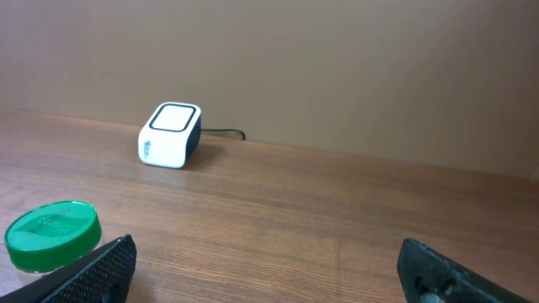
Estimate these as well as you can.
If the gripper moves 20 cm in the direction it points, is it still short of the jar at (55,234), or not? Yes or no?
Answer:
no
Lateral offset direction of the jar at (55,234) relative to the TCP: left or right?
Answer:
left
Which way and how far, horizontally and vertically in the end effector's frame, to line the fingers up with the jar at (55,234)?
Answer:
left: 17.6 cm / down: 8.5 cm
